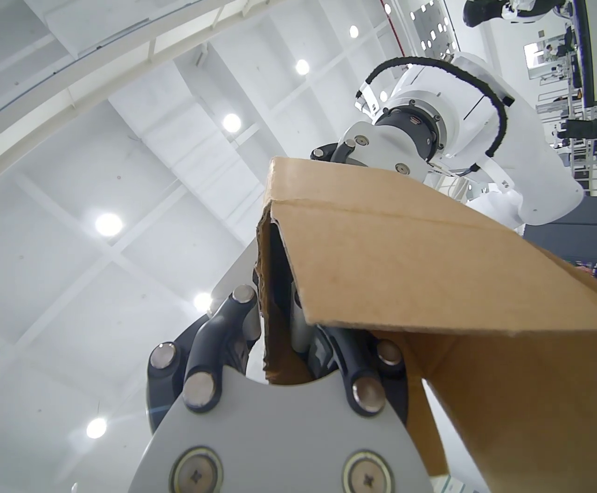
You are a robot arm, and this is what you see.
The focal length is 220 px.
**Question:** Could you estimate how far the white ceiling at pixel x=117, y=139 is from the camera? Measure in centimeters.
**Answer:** 509.1

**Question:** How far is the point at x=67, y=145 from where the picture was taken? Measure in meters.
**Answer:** 4.706

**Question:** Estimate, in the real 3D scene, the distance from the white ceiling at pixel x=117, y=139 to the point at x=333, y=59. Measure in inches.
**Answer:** 241.3

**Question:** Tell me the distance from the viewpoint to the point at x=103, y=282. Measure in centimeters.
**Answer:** 545.1

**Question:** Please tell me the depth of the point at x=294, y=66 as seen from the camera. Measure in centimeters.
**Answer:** 578.2

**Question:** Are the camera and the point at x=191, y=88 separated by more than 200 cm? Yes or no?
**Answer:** yes

